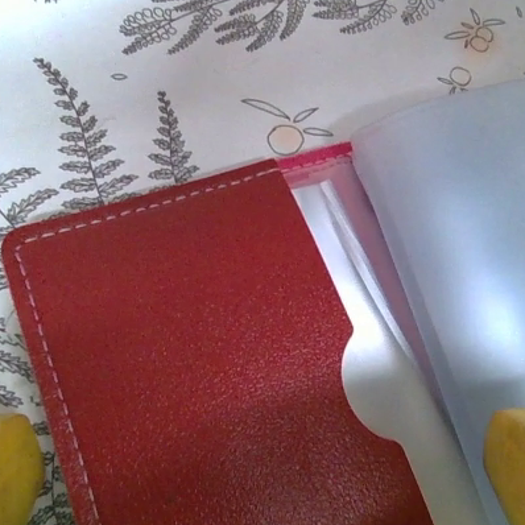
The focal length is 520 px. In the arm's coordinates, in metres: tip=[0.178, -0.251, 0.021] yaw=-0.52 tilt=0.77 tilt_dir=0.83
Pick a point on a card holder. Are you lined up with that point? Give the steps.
Card holder: at (210, 360)
Going straight down, the gripper lands at: (276, 430)
Offset right in the image ≈ -0.013 m
Offset up in the image ≈ 0.012 m
Image right, in the arm's axes = (cos(yaw), sin(yaw)) = (cos(-0.52), sin(-0.52)) = (0.868, -0.497)
Image up, in the arm's axes = (-sin(yaw), cos(yaw)) = (0.497, 0.868)
Move = offset right × image right + offset up × image up = -0.013 × (0.868, -0.497) + 0.012 × (0.497, 0.868) = (-0.005, 0.017) m
Target = tip + move = (0.178, -0.251) + (-0.005, 0.017) = (0.173, -0.234) m
Distance to move = √((-0.005)² + 0.017²) = 0.018 m
Lined up (within 0.02 m)? 0.018 < 0.02, so yes
